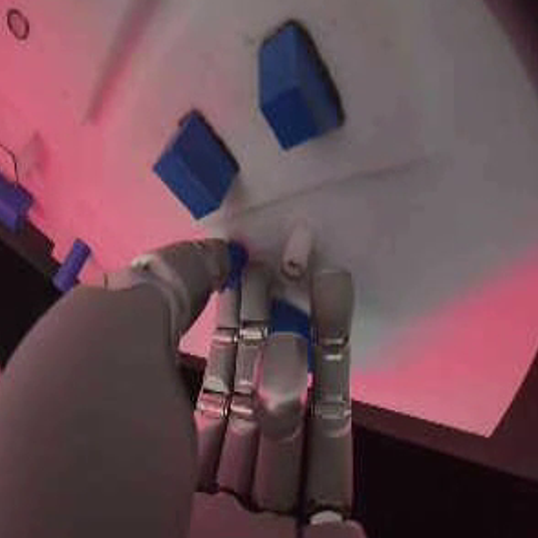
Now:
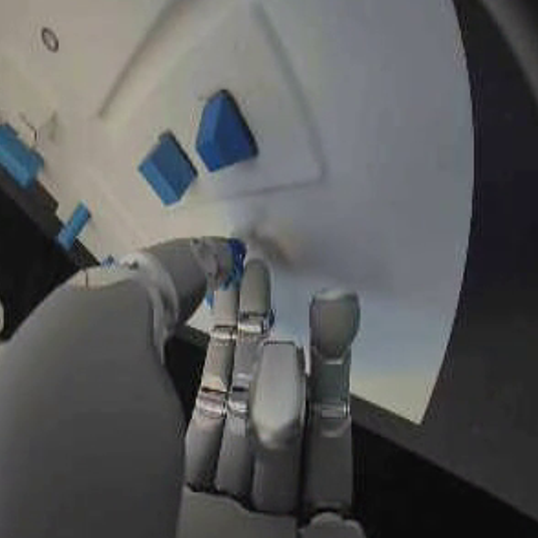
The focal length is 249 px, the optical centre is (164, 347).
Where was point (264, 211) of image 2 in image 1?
[334, 211]
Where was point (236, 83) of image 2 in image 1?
[312, 6]
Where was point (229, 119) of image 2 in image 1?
[305, 64]
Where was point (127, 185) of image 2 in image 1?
[133, 206]
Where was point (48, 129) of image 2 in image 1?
[31, 153]
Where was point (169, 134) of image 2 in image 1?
[195, 114]
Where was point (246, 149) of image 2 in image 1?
[331, 113]
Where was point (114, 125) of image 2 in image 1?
[111, 124]
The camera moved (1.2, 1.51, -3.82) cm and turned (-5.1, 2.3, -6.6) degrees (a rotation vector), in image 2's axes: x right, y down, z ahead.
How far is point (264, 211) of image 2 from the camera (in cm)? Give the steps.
Same point in image 1: (334, 211)
Lens distortion: too large to triangulate
Depth ≈ 10.5 cm
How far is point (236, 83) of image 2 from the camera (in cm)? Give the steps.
Same point in image 1: (312, 6)
Lens distortion: too large to triangulate
Depth ≈ 6.2 cm
